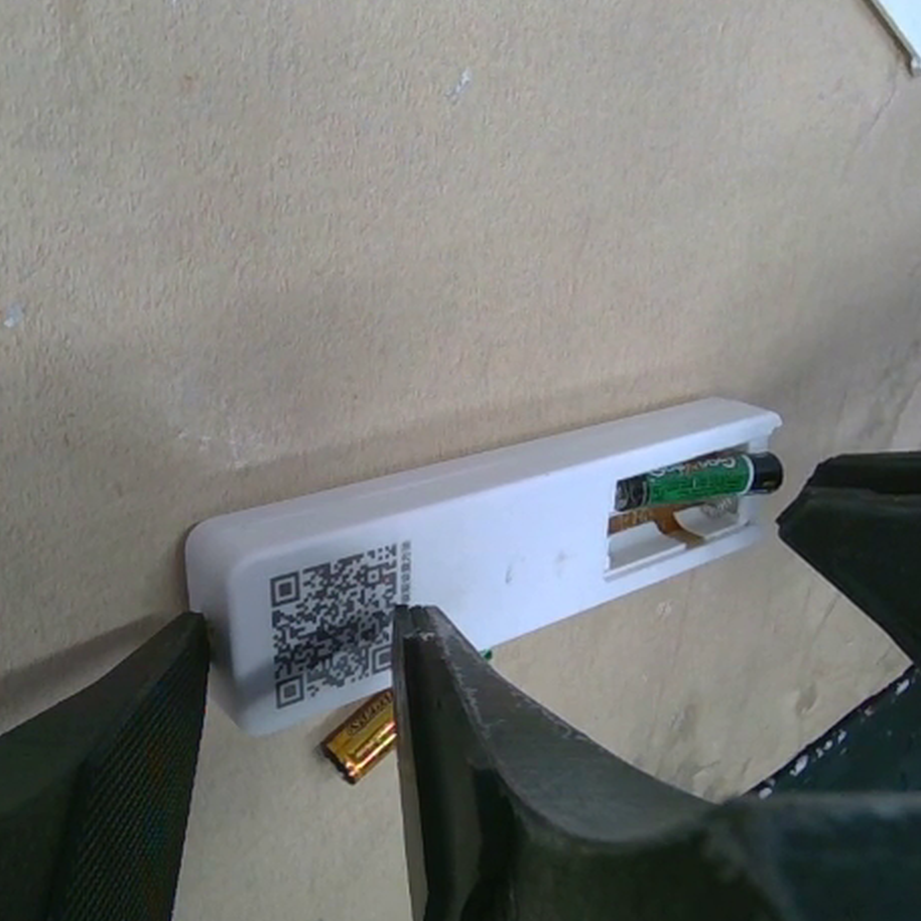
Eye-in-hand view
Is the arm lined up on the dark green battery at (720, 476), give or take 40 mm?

no

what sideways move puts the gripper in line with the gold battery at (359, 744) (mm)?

8 mm to the right

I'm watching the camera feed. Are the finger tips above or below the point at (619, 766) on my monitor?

above

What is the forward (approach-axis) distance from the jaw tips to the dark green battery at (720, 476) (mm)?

51 mm

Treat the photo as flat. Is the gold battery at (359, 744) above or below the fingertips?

below

